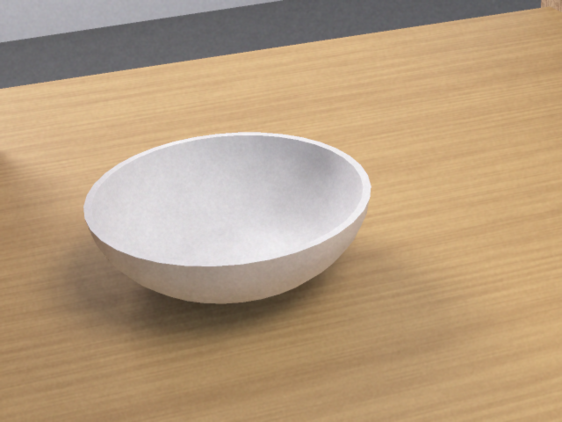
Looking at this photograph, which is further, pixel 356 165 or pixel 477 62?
pixel 477 62

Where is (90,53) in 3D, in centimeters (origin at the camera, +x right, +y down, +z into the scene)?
(-68.0, -56.2, 345.4)

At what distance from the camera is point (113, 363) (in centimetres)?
33.9

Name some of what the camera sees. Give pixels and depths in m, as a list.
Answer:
- bowl [228, 214]: 0.418 m

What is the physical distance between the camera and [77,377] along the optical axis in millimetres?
333

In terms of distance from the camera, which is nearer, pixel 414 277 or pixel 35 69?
pixel 414 277

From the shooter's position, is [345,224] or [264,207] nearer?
[345,224]

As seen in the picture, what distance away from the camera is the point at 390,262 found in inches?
15.24

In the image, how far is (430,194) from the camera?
0.436 m

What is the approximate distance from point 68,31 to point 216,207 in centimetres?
342.2

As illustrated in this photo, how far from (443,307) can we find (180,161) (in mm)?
134

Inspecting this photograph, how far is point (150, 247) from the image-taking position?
395 millimetres

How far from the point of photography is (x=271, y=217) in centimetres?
41.4

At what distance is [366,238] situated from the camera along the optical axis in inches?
15.93

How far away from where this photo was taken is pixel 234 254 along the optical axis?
1.284 ft

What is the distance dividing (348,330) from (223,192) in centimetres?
10.3

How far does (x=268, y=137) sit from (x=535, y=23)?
0.293 metres

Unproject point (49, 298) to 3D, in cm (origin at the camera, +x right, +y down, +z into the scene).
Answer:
(-9.0, 3.4, 37.8)
